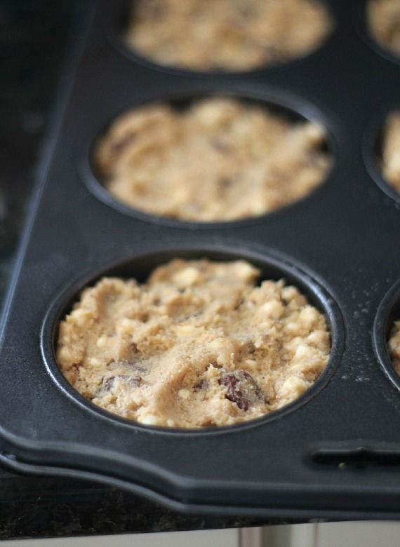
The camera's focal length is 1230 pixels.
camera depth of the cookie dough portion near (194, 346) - 29.6cm
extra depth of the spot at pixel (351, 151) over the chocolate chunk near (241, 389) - 6.1cm
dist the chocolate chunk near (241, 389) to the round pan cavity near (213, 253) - 4.9cm
